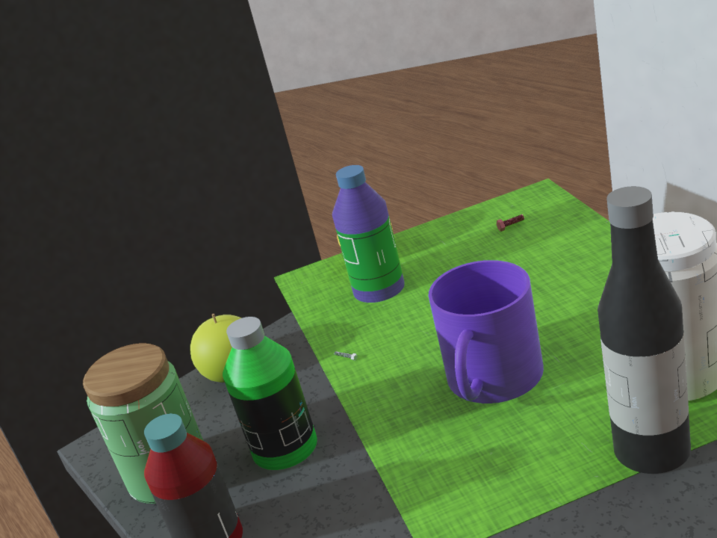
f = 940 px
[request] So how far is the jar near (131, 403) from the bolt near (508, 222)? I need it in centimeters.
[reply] 52.5 cm
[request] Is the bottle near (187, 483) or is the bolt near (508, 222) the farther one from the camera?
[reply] the bolt
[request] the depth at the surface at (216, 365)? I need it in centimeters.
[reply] 94.0 cm
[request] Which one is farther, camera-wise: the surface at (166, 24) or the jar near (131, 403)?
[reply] the surface at (166, 24)
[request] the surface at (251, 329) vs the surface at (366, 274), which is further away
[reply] the surface at (366, 274)
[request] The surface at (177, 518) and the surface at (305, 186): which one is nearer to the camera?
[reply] the surface at (177, 518)
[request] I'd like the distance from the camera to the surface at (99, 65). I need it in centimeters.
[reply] 121.7 cm
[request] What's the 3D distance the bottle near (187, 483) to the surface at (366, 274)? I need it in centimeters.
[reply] 37.2 cm
